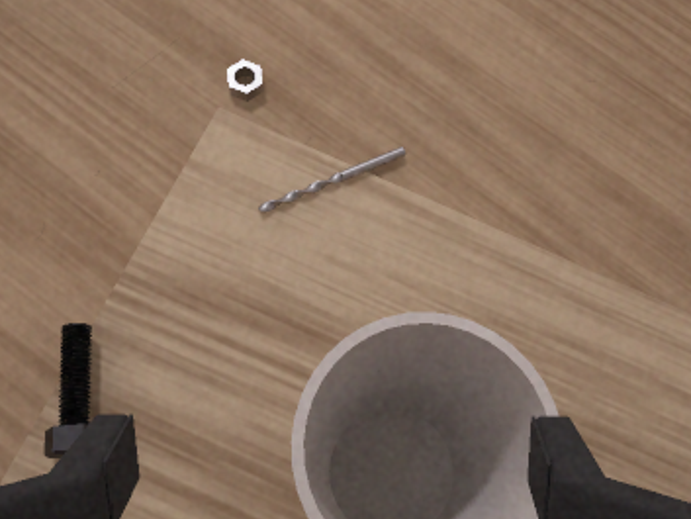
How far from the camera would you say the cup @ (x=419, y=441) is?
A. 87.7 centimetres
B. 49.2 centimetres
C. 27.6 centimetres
C.
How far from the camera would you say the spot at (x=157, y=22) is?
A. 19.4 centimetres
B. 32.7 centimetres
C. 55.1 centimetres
B.
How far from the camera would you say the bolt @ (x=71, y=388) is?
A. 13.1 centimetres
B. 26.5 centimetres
B.
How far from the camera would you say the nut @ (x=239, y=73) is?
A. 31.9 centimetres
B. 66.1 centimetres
A.
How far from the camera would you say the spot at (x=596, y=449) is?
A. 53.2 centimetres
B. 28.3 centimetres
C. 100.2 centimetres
B.
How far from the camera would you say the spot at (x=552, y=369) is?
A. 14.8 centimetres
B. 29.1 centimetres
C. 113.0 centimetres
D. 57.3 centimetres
B.
